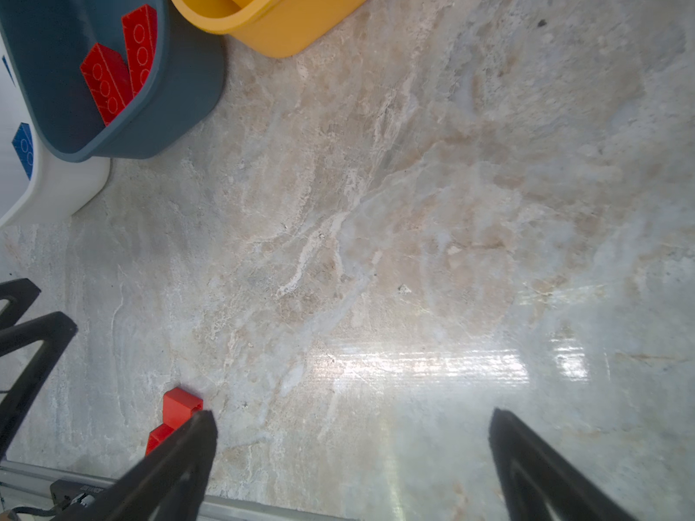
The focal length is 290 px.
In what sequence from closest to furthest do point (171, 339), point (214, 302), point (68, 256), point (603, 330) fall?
point (603, 330) < point (214, 302) < point (171, 339) < point (68, 256)

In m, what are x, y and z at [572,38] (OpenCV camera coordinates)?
(0.123, -0.114, 0.157)

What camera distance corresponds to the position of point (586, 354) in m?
0.172

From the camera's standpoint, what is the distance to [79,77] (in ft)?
0.909

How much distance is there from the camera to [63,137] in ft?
0.818

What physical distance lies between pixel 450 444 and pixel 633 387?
117mm

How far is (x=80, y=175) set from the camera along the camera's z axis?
0.935 feet

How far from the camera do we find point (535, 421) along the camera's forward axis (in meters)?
0.188

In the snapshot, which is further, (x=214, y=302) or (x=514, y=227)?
(x=214, y=302)

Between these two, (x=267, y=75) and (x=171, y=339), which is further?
(x=171, y=339)

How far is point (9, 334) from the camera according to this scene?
157 mm

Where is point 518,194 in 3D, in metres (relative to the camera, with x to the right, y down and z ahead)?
(0.104, -0.038, 0.176)

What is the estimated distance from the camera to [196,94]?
0.739 ft

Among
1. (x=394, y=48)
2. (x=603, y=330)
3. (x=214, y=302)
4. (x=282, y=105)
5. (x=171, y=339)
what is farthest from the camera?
(x=171, y=339)

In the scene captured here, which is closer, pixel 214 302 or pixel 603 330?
pixel 603 330

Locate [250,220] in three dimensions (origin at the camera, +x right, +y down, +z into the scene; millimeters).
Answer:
(-84, -32, 255)

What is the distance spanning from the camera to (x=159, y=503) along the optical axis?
0.229ft

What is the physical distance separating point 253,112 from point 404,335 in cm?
20.4

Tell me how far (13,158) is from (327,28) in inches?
15.91

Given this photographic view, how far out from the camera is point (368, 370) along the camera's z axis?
0.229 metres

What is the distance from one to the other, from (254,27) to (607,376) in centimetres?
28.3

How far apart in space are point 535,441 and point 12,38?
42.0 centimetres

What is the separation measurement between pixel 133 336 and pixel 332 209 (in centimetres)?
27.9
